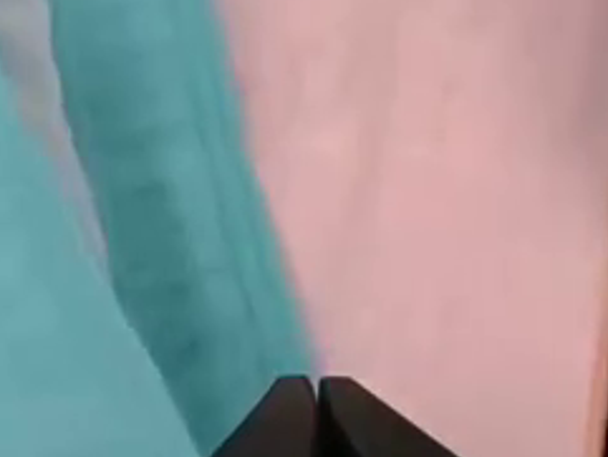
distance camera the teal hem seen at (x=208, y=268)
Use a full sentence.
The picture puts the teal hem seen at (x=208, y=268) at a depth of 21.0 cm.
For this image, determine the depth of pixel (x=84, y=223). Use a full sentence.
Pixel (x=84, y=223) has a depth from the camera of 20.7 cm.
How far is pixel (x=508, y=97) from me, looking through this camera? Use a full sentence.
From the look of it, pixel (x=508, y=97) is 23.3 cm from the camera.
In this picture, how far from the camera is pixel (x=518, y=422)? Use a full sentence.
Pixel (x=518, y=422) is at a depth of 21.4 cm.
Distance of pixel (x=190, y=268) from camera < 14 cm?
nope
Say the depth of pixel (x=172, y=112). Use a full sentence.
Pixel (x=172, y=112) appears at a camera distance of 21.6 cm.
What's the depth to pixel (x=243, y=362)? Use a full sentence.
Seen from the camera, pixel (x=243, y=362) lies at a depth of 20.7 cm.
